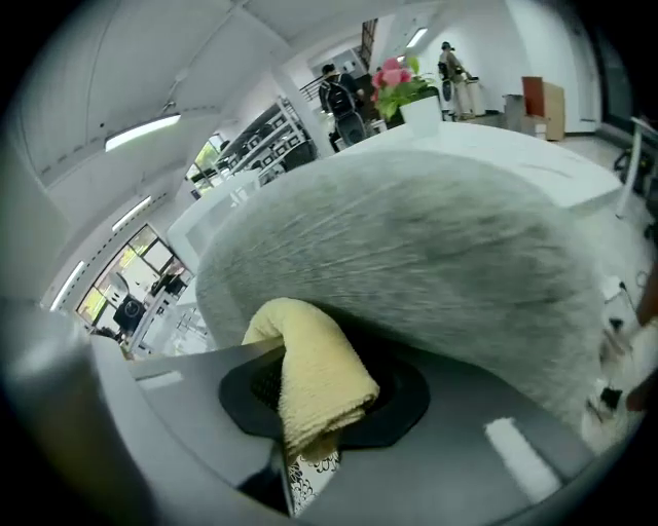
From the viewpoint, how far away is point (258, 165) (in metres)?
2.755

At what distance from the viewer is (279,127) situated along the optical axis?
2051mm

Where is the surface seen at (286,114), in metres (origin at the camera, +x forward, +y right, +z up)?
(1.880, -0.680, 2.205)

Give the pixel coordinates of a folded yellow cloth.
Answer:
(314, 375)

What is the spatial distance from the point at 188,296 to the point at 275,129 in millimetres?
2995

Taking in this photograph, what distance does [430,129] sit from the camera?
202 millimetres

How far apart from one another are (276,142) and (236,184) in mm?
2795

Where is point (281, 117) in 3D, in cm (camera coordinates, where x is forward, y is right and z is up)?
(199.9, -80.4, 228.1)

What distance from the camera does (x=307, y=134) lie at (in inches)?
95.85

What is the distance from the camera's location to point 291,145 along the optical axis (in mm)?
2351

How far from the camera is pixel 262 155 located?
262.6cm

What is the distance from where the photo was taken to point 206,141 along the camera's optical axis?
2.637 m

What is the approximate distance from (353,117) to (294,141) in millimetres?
1228

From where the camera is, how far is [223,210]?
43.3 centimetres
